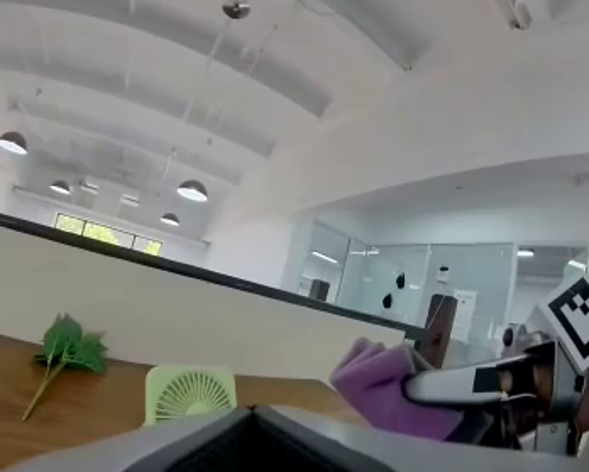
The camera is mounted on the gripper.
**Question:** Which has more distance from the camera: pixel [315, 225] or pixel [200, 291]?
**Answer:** Comparing pixel [315, 225] and pixel [200, 291], the more distant object is pixel [315, 225].

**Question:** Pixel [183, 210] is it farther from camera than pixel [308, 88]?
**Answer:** yes

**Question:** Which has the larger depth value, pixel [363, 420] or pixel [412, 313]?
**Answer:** Of the two, pixel [363, 420] and pixel [412, 313], the farther is pixel [412, 313].

